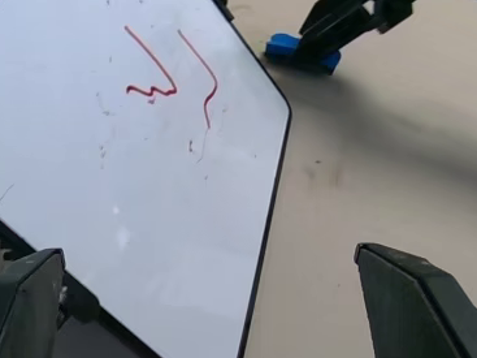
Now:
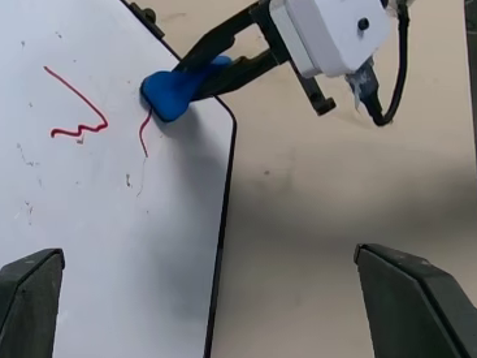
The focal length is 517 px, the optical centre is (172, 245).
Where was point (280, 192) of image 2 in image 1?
[329, 182]
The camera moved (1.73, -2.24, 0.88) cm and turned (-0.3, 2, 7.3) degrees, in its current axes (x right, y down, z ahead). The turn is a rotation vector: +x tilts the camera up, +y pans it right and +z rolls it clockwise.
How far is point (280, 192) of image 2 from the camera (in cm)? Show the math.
In image 1: (329, 182)
Lens distortion: small
Corrected for the turn = (329, 182) rotated by (0.3, -2, -7.3) degrees = (300, 162)
Parallax in y = 162 - 192 = -30 px
Pixels from centre = 162 - 245 = -83 px
Depth = (focal length * move down - pixels from centre * move ahead) / parallax = (517 * (-2.24) - (-83) * 0.88) / (-30) = (-1158.08 - (-73.04)) / (-30) = -1085.04 / (-30) = 36.2 cm
